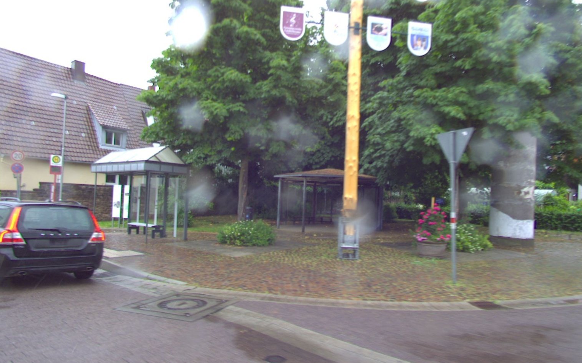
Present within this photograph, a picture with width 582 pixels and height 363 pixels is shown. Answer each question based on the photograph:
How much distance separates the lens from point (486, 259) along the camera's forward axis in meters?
10.1

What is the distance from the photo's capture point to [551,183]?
60.0ft

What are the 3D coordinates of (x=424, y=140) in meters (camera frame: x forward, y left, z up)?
(10.87, -3.76, 1.13)

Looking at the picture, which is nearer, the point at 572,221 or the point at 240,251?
the point at 240,251

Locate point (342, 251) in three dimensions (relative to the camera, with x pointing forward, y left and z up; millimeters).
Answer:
(9583, -1292, -1710)

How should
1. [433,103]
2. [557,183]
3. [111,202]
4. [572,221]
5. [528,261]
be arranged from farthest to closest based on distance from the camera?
[111,202] → [572,221] → [557,183] → [433,103] → [528,261]

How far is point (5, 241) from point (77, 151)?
67.1ft

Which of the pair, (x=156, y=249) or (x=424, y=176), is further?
(x=424, y=176)

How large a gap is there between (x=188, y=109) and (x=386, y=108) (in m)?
6.98

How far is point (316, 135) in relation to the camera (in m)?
13.4

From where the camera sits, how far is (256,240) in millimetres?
11561

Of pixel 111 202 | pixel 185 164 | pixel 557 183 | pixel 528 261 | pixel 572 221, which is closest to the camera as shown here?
pixel 528 261

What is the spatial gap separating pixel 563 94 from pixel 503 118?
16.9 feet

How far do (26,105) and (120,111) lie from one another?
6.27 metres

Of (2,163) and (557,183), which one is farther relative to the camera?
(2,163)

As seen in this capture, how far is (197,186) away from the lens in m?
25.5

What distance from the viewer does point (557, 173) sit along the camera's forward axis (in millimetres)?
16327

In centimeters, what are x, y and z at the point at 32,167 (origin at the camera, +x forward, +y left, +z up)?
(2185, 1473, 75)

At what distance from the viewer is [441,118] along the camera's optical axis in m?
11.0

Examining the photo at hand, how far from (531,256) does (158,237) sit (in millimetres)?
11910

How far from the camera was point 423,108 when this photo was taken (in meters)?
11.5

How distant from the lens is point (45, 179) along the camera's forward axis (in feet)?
73.4

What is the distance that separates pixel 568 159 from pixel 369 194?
35.2 feet
